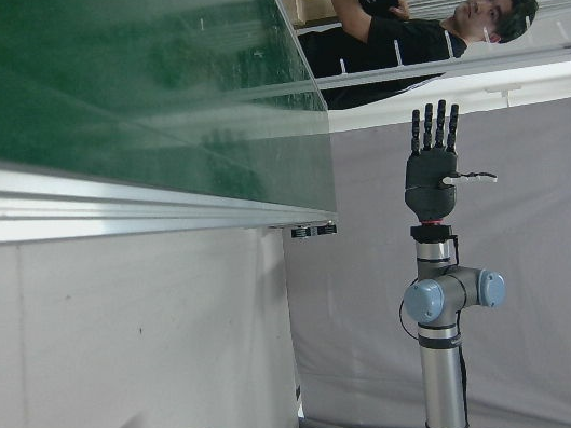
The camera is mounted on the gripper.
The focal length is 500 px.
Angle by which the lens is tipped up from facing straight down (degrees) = 81
